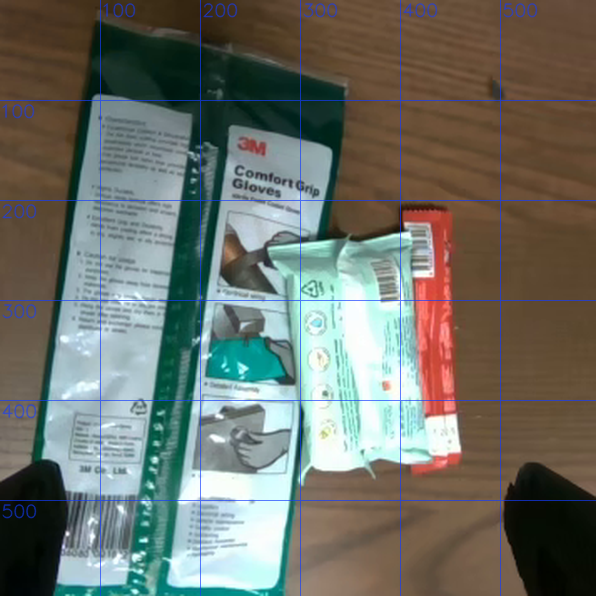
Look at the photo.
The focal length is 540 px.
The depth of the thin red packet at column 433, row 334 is 31.6 centimetres.
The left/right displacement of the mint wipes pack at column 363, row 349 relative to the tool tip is 4.3 centimetres right.
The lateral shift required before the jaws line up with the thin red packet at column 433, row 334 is 8.8 centimetres right.
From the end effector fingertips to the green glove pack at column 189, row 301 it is 18.9 centimetres.
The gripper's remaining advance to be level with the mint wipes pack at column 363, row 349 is 17.8 centimetres.
